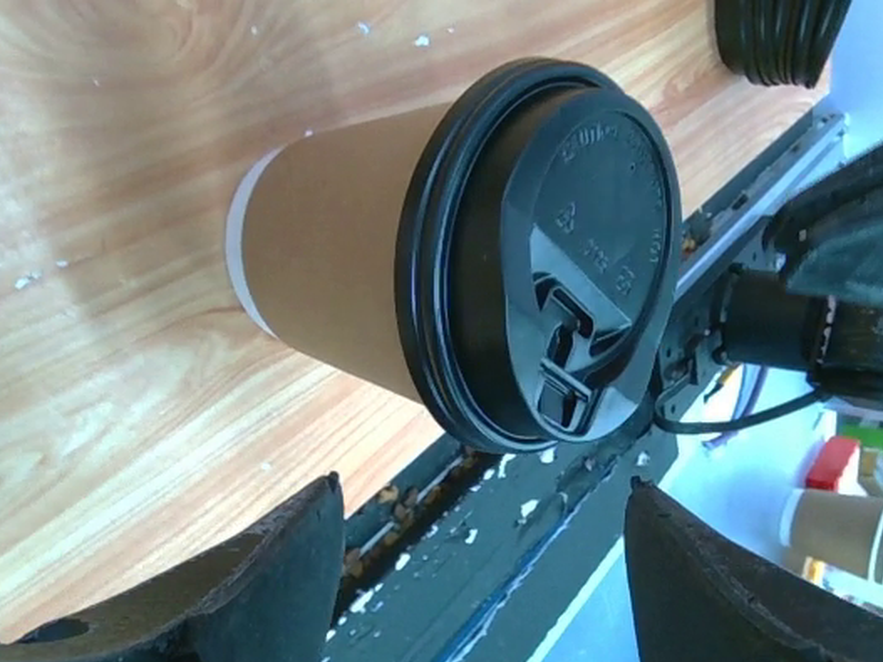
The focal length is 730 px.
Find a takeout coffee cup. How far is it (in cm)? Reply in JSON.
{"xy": [454, 233], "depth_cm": 13.8}
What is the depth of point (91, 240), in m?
0.173
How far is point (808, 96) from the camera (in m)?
0.568
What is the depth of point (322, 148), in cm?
18.4
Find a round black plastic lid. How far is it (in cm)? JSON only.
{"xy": [538, 227], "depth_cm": 14.4}
